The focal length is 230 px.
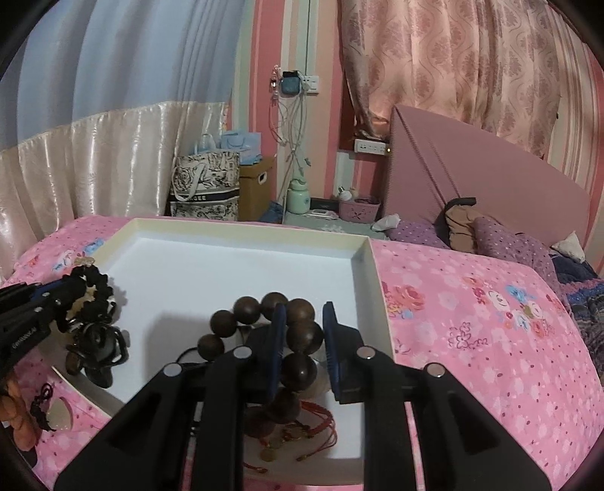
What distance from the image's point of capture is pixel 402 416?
0.04m

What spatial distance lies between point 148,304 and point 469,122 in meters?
1.38

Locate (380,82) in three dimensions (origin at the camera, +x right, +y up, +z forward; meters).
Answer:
(0.354, 0.746, 0.815)

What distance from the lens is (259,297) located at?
0.725ft

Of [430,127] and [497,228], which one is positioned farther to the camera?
[430,127]

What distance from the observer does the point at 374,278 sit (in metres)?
0.21

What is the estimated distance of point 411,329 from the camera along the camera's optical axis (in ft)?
0.62

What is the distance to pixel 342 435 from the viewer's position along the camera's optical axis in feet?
0.38

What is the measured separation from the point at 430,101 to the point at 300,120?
2.122ft

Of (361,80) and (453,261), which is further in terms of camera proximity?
(361,80)

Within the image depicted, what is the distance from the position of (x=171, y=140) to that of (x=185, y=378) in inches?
27.71

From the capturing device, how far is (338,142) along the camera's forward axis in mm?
1018

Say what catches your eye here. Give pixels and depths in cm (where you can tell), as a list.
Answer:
- tray (234, 264): 26.1 cm
- small pendant (57, 416)
- floral bedspread (491, 321): 17.8 cm
- dark wooden bead bracelet (264, 314)

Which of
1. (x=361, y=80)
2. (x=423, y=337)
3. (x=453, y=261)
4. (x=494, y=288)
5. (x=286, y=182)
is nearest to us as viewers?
(x=423, y=337)

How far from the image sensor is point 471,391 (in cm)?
12.6

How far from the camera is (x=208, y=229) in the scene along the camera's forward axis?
28.0cm

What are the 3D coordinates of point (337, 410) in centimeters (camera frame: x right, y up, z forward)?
(2.4, -11.2, 13.1)

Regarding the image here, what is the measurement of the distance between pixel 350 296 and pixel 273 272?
3.45 inches
